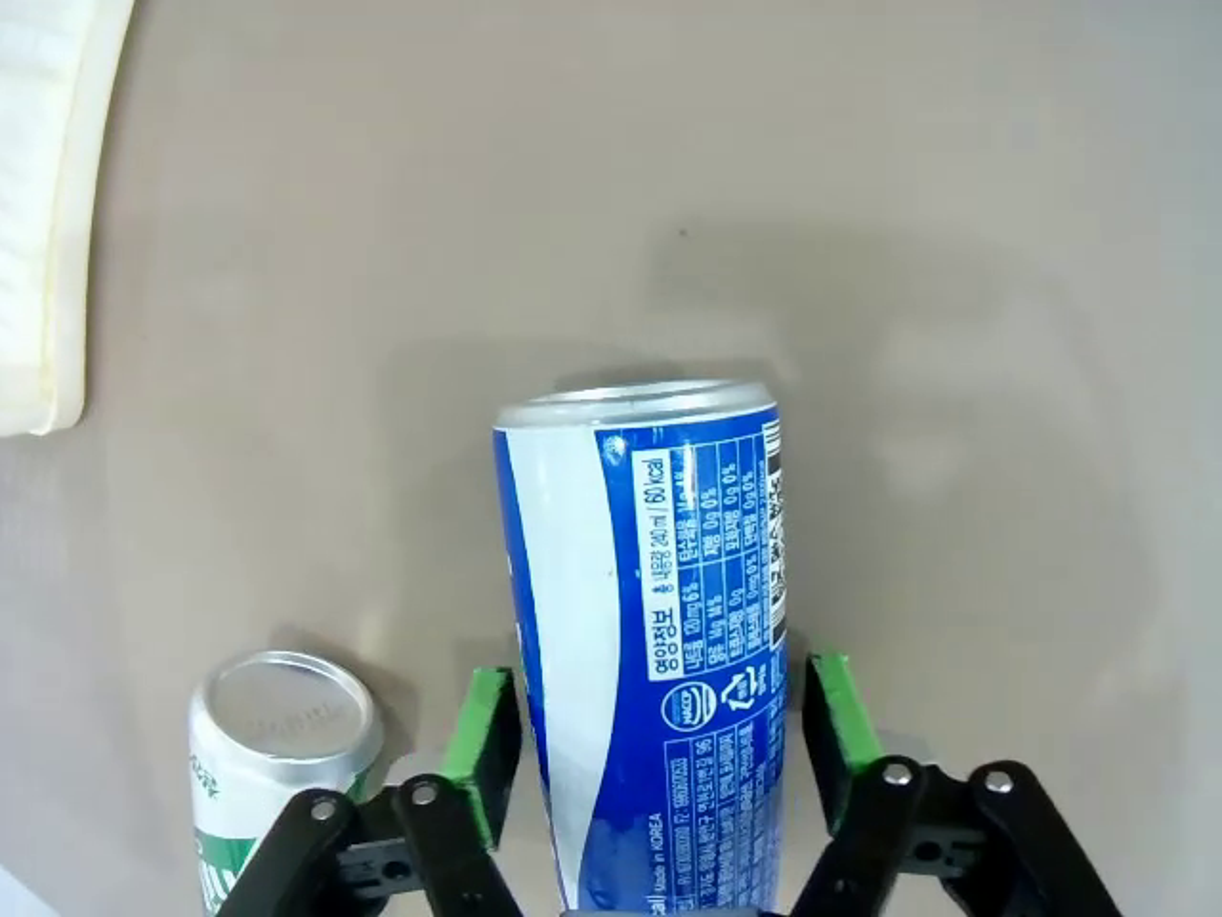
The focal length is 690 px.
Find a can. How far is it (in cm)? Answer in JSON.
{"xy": [642, 507], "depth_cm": 9.6}
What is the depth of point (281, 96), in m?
0.146
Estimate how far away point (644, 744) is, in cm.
10.2
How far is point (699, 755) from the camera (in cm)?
10.3
